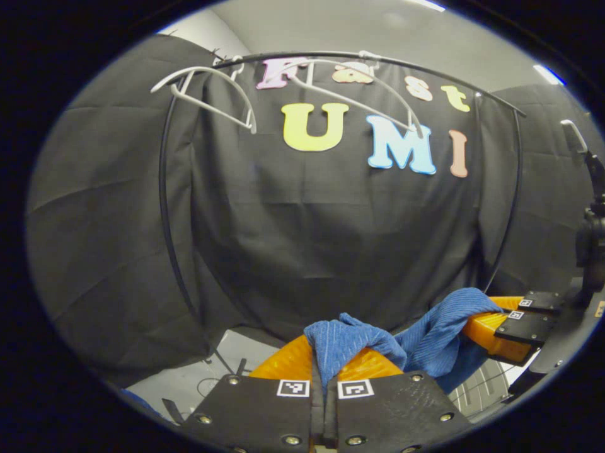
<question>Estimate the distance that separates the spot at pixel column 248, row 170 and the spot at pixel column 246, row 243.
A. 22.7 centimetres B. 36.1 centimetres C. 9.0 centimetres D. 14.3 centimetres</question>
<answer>B</answer>
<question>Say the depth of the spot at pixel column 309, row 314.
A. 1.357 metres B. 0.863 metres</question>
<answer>B</answer>
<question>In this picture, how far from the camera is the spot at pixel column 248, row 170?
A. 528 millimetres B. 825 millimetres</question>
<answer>B</answer>
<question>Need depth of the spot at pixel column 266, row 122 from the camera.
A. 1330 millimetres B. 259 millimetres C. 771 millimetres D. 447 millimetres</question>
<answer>C</answer>
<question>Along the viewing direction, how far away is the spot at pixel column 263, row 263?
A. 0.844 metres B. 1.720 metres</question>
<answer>A</answer>
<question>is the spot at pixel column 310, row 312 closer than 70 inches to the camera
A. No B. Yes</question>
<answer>B</answer>
